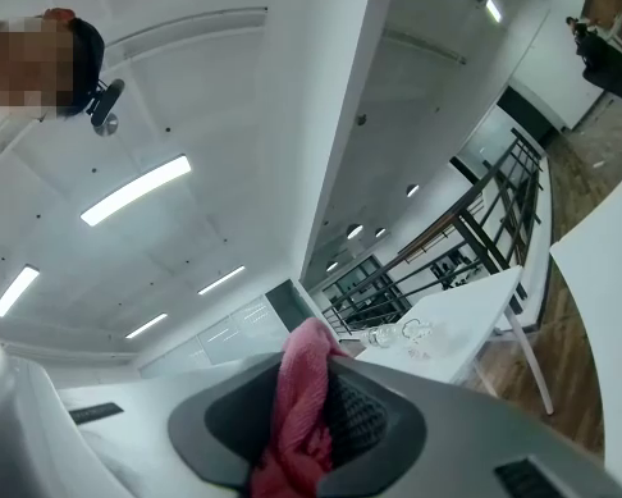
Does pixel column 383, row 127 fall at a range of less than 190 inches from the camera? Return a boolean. true
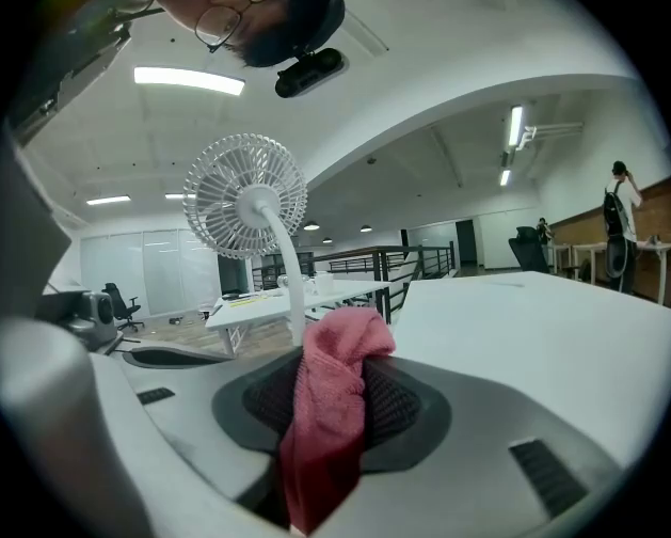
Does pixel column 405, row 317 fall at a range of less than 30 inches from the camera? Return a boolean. true
